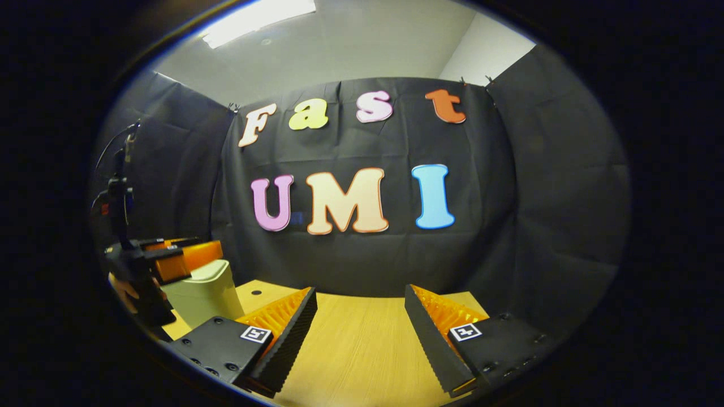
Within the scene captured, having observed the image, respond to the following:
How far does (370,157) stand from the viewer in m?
0.760

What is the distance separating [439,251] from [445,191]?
0.907 feet

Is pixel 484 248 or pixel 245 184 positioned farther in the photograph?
pixel 245 184

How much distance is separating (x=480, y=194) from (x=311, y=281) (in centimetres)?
87.7

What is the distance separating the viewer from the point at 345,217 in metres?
0.771

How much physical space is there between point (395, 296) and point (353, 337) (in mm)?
328

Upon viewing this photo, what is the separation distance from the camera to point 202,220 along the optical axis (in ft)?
2.824

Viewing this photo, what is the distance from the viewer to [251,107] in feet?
3.058

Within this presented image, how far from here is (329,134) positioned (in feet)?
2.672

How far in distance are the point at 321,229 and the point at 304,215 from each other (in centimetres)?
11.0

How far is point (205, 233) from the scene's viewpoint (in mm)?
882

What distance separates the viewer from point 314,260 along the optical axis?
811mm

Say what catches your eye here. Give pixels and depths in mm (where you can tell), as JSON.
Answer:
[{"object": "wooden table", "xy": [350, 350], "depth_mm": 410}, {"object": "pale green garbage bin", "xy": [206, 293]}]

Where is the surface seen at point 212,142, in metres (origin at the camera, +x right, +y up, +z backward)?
(-0.970, 0.593, -0.835)

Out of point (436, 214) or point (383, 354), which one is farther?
point (436, 214)

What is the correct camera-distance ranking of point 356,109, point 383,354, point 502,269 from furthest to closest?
point 356,109 > point 502,269 > point 383,354

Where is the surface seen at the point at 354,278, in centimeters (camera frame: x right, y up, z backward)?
(-1.8, -28.4, -78.0)

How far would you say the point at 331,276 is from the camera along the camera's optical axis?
80.1cm
